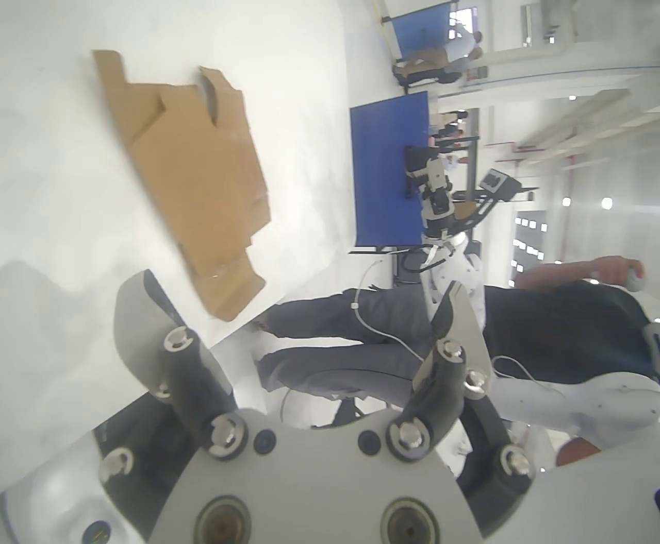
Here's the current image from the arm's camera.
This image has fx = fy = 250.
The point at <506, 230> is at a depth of 5320 millimetres.
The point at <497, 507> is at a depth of 54 millimetres.
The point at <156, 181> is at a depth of 192 millimetres.
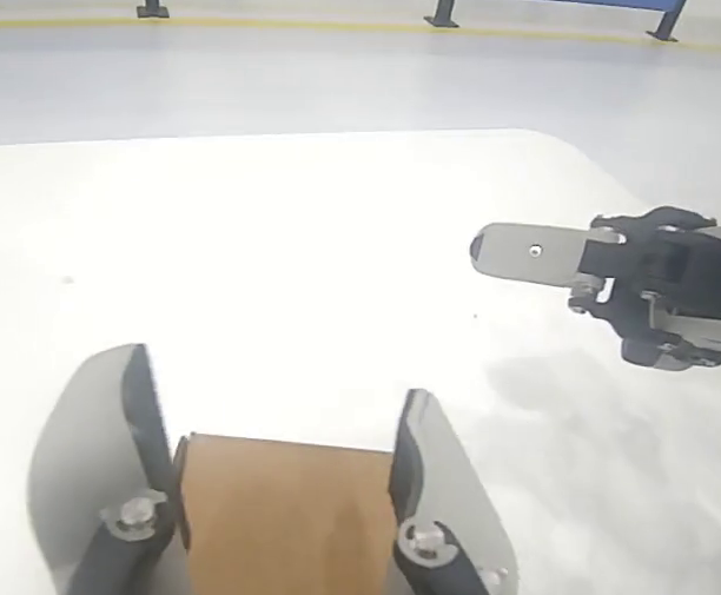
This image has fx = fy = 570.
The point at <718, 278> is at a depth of 198 millimetres.
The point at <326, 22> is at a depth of 2964 millimetres.
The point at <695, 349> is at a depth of 245 millimetres.
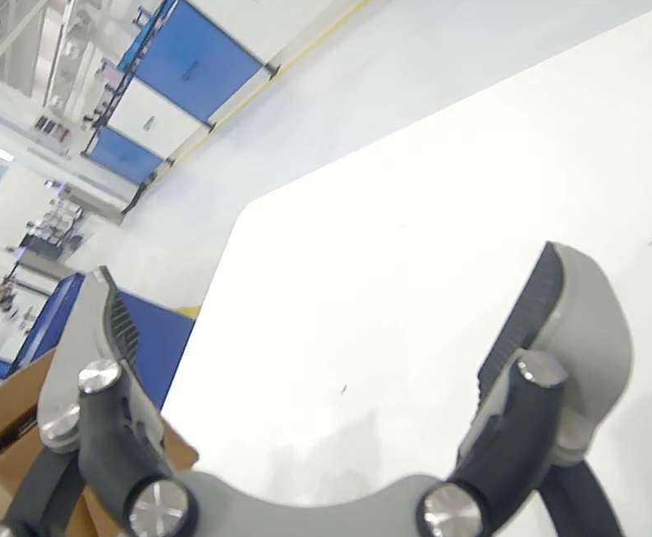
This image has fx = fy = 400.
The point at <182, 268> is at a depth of 3188 millimetres.
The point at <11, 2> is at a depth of 4519 millimetres.
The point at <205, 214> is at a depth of 3435 millimetres.
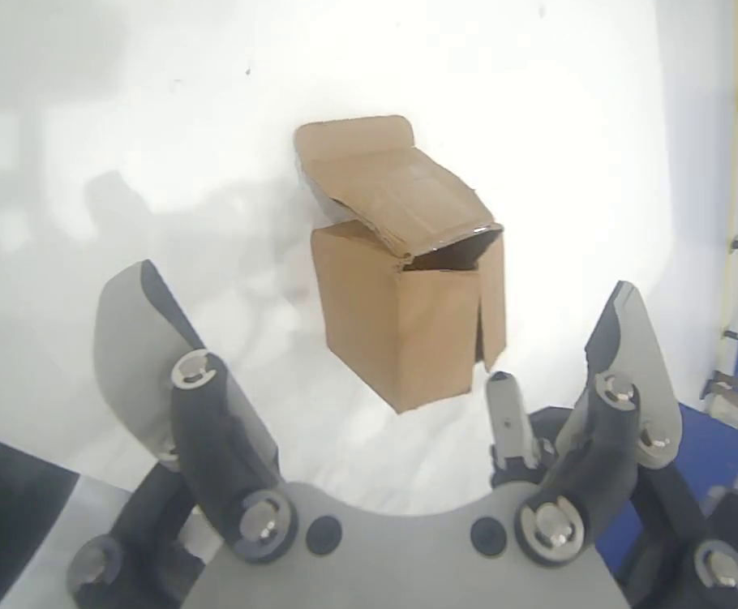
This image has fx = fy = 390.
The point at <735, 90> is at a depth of 2039 millimetres.
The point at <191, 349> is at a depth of 95 millimetres.
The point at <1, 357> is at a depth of 172 millimetres.
